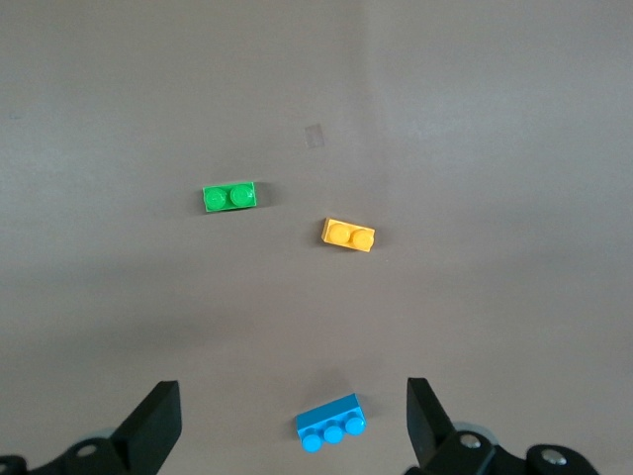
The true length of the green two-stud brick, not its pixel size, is 62 mm.
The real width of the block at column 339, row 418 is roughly 54 mm.
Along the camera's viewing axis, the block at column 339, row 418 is 528 mm out.
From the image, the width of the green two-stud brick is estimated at 31 mm.
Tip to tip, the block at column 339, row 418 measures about 93 mm.
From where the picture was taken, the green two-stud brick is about 466 mm away.
